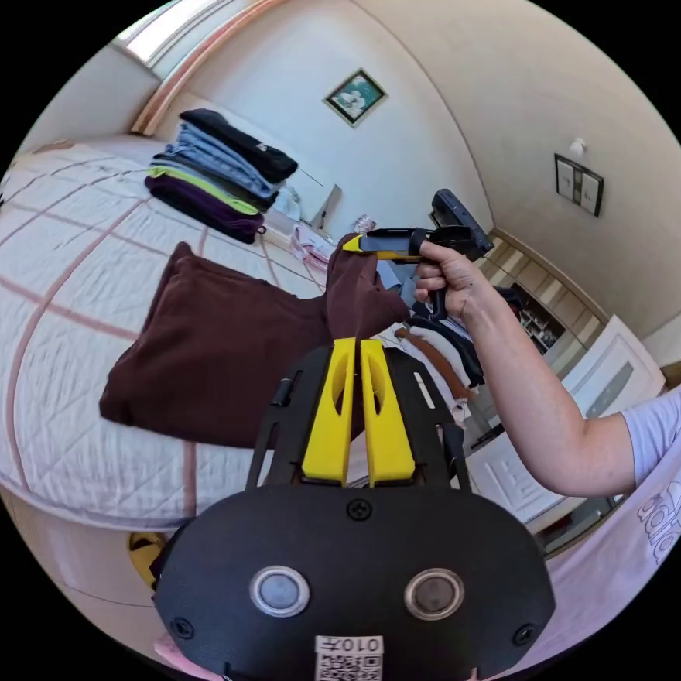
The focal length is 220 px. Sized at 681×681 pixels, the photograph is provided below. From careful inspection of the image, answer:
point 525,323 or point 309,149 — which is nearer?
point 309,149

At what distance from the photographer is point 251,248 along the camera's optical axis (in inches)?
24.90

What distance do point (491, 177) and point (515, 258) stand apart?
181.5 centimetres

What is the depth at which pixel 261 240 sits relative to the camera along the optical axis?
76.7 centimetres

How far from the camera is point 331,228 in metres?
2.73

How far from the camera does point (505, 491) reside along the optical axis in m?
1.58

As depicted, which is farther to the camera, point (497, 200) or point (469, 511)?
point (497, 200)

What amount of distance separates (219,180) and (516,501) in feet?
10.81

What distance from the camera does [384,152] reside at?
2.14 meters

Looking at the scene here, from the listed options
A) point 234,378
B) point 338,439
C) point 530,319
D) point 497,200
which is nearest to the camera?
point 338,439

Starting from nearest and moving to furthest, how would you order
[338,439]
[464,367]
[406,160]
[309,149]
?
[338,439] < [464,367] < [309,149] < [406,160]

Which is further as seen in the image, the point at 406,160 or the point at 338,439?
the point at 406,160

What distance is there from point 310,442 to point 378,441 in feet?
0.08

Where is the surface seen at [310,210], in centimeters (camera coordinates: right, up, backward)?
(-37.0, 156.5, -233.3)

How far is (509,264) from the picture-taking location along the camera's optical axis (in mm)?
3511

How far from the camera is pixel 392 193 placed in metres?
2.63

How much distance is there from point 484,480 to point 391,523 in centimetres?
284.9

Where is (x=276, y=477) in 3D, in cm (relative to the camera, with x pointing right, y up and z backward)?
(-2.1, -4.3, -5.9)

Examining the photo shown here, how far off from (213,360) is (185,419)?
8.3 centimetres

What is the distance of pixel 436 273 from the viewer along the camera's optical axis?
249 mm

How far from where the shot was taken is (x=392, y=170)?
7.768ft

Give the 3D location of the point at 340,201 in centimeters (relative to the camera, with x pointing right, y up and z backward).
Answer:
(-2.0, 180.5, -249.5)

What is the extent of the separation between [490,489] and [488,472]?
8.37 inches
